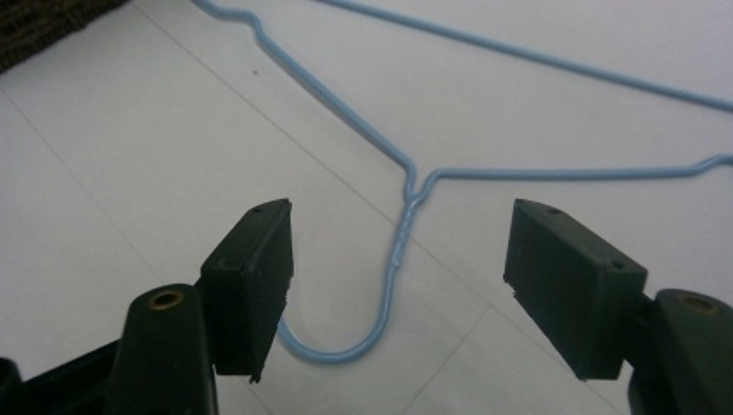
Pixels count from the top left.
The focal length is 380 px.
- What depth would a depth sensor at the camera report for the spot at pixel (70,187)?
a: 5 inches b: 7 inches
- b
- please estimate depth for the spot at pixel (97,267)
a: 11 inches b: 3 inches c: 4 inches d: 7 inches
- d
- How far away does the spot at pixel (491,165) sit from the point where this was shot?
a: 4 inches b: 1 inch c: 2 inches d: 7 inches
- d
